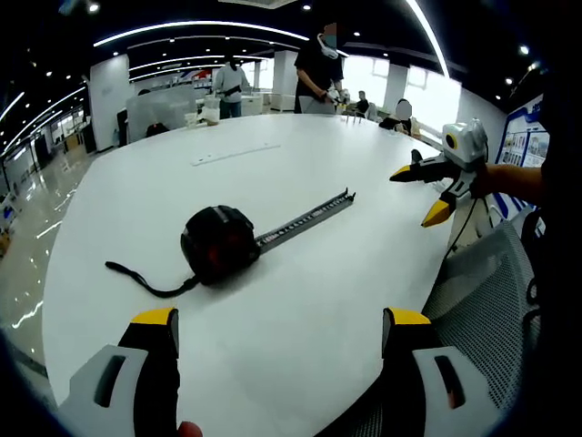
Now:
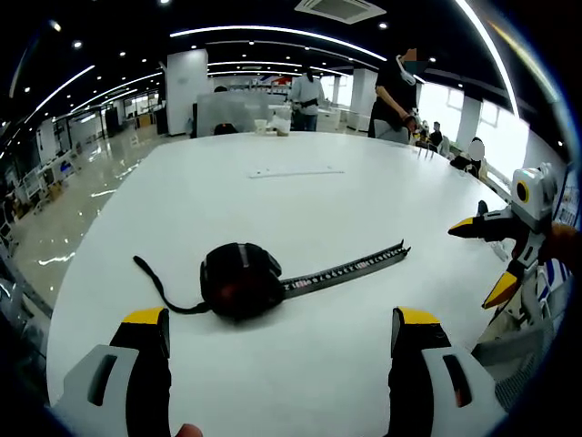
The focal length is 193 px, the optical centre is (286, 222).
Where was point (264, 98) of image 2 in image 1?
[189, 93]
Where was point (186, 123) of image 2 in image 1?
[113, 135]
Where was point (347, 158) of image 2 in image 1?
[279, 134]
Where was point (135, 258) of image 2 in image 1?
[107, 263]
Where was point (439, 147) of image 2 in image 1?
[366, 114]
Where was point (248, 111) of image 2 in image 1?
[174, 109]
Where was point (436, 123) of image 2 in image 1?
[361, 92]
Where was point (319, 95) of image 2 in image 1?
[242, 81]
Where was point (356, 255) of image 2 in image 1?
[309, 207]
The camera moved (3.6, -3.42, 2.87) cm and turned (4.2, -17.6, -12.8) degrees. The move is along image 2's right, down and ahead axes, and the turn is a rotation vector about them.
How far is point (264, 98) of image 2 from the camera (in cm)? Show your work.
Same point in image 1: (189, 93)
Lens distortion: too large to triangulate
Depth ≈ 104.7 cm
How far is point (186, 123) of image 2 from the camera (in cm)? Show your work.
Same point in image 1: (113, 135)
Lens distortion: too large to triangulate
Depth ≈ 441.9 cm
